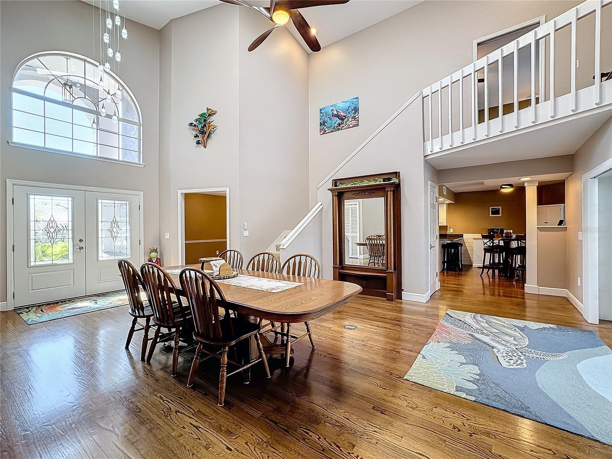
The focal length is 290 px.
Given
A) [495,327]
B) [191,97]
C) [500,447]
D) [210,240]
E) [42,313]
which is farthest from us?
[210,240]

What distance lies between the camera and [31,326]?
3713mm

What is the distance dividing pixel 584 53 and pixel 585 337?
4.35 meters

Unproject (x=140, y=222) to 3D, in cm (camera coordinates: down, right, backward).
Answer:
(-14, -346, -601)

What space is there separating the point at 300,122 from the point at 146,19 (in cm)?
381

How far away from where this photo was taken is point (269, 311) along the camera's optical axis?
73.4 inches

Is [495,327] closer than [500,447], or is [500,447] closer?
[500,447]

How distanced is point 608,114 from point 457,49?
11.2 ft

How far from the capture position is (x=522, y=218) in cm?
849

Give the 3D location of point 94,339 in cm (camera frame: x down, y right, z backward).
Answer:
(125, -241, -327)

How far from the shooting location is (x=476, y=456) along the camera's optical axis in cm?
157

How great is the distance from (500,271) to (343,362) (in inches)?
263

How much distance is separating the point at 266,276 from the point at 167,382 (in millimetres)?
1272

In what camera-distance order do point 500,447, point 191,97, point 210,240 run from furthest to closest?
point 210,240, point 191,97, point 500,447

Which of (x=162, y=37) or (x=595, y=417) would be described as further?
(x=162, y=37)

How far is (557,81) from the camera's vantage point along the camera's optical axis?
4742mm

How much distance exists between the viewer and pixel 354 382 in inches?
91.0

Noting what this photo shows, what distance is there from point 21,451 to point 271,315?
157 centimetres

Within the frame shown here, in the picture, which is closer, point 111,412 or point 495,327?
point 111,412

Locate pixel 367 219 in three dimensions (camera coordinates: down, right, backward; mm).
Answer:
(-176, 1117, -5184)

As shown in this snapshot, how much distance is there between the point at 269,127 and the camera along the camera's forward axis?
618 centimetres

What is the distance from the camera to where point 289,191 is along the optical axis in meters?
6.75

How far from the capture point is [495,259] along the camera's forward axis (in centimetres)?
849
